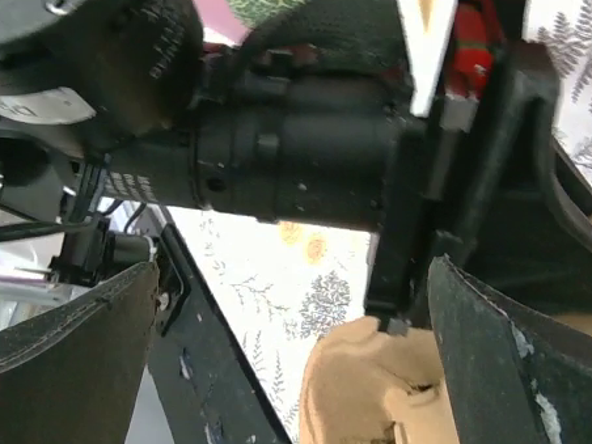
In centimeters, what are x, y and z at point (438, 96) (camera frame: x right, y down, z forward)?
(3.2, -2.9, 11.6)

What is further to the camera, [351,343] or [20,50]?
[351,343]

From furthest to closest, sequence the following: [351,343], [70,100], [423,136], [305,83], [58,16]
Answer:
[351,343] → [305,83] → [423,136] → [70,100] → [58,16]

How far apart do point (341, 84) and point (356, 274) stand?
229mm

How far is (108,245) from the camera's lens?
58.3 centimetres

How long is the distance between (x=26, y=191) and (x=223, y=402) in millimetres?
333

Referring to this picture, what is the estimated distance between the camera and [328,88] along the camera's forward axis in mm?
147

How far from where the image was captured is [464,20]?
0.427 feet

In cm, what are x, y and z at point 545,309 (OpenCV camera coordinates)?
(8.8, 3.1, 18.2)

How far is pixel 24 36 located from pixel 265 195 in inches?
3.35

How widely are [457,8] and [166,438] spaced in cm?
49.2

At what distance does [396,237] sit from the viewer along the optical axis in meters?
0.148

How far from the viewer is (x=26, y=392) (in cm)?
7.8

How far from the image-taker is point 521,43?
0.123m

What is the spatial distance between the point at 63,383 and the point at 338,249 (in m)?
0.301

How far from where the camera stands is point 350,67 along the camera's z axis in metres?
0.148

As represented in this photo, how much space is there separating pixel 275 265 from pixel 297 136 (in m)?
0.300

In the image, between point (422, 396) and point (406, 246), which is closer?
point (406, 246)

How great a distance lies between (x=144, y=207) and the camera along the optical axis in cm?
67.5

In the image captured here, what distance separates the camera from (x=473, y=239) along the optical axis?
14.4 centimetres

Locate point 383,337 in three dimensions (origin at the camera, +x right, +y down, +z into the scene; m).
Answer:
(0.041, 0.054, 0.245)

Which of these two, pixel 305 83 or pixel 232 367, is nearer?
pixel 305 83

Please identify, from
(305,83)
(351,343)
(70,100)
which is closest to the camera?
(70,100)
